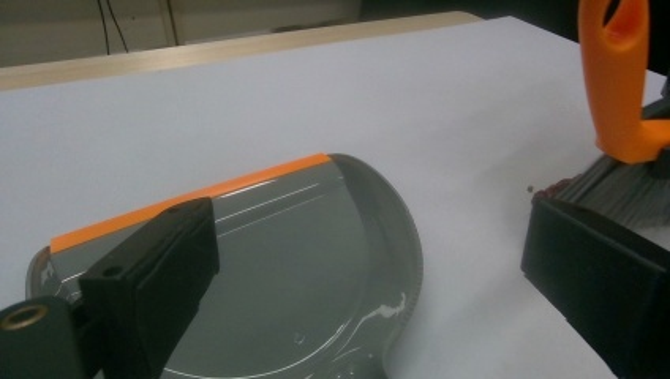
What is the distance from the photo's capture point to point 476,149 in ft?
0.979

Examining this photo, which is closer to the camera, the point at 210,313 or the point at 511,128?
the point at 210,313

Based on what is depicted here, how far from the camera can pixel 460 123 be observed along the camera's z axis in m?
0.328

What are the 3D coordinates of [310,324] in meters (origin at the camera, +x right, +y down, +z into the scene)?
(-0.012, 0.067, 0.171)

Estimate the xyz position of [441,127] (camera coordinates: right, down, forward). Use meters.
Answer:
(0.099, -0.059, 0.319)

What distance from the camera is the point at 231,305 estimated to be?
6.79 inches

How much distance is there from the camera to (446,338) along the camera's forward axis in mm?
174

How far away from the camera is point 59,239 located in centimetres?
18.3

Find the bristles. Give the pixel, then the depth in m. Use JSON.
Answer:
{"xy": [607, 185], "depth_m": 0.198}

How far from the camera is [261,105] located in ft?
1.023

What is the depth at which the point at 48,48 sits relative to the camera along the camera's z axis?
3.521 ft

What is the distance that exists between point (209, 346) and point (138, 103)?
9.00 inches

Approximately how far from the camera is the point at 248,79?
1.123 feet

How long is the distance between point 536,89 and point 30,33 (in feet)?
4.475

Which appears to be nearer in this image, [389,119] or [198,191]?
[198,191]

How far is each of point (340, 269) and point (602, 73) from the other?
158mm

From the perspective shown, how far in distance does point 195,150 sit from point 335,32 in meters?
0.354
